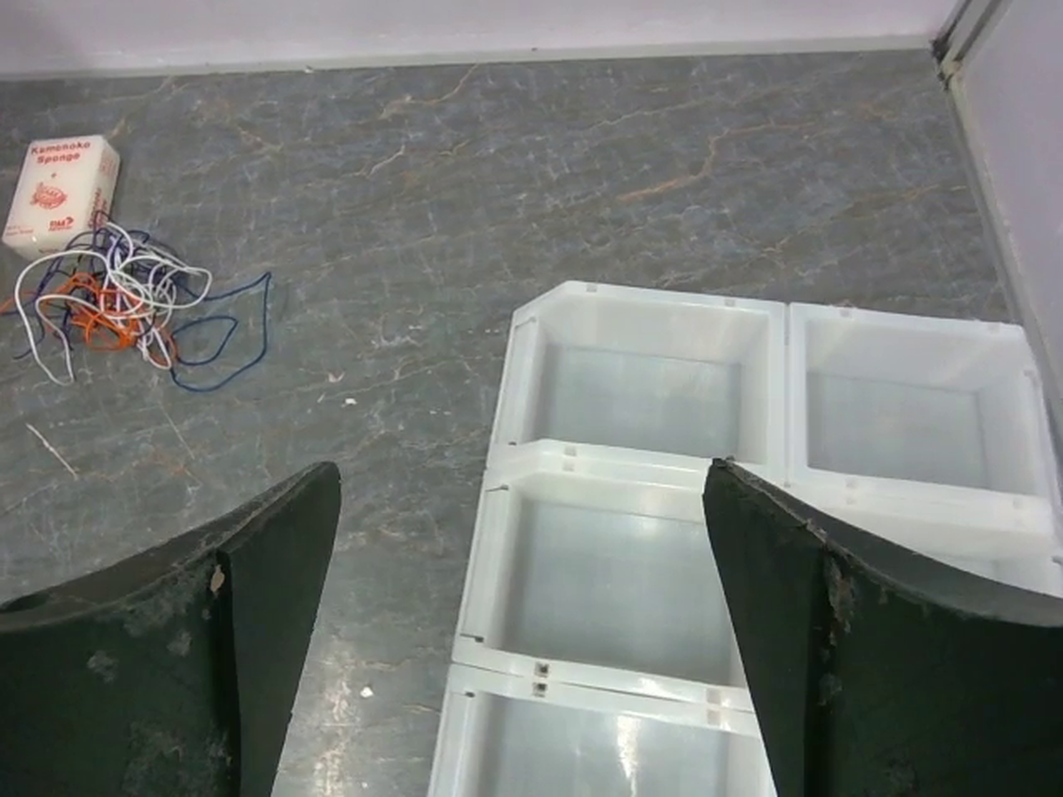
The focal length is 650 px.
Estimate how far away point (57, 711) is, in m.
0.06
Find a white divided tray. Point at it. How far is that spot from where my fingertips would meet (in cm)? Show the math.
Where the fingertips would meet: pixel (518, 479), depth ≈ 14.9 cm
White divided tray: pixel (661, 372), depth ≈ 48.0 cm
Ahead = object depth − fingertip depth = 48.0 − 14.9 = 33.1 cm
Right of the fingertips ≈ 10.1 cm
Down from the fingertips ≈ -3.8 cm
Total distance = √(ahead² + right² + down²) = √(33.1² + 10.1² + (-3.8)²) = 34.8 cm
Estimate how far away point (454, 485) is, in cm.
46.0
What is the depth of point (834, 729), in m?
0.09
